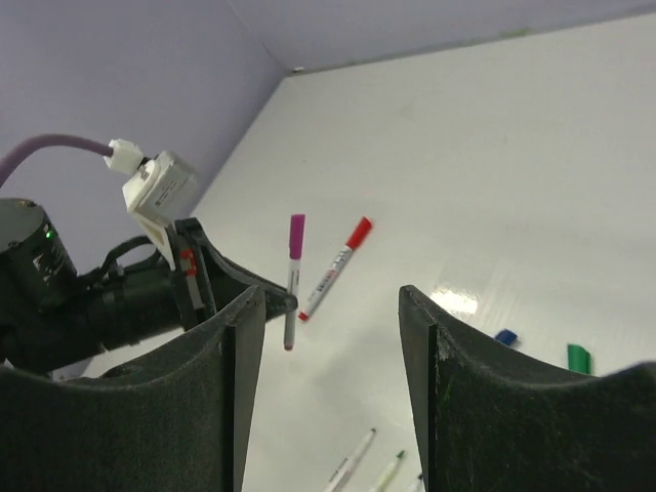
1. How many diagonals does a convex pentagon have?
A convex pentagon has five diagonals.
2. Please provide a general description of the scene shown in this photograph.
The photograph shows a pale, glossy work surface on which several slender items with coloured ends are scattered. Two dark gripper fingers intrude from the lower edge, while another dark robotic device with a cable attached extends from the left and appears to hold one of the items upright. A plain greyish wall or panel forms the background.
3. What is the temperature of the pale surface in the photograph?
The temperature of the surface cannot be determined from the photograph.
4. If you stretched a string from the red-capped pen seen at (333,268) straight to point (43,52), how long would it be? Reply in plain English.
Roughly 21.3 in in a straight line.
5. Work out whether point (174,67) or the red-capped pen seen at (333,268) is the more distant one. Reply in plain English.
Looks like point (174,67).
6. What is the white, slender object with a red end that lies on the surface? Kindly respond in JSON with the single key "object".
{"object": "marker pen"}
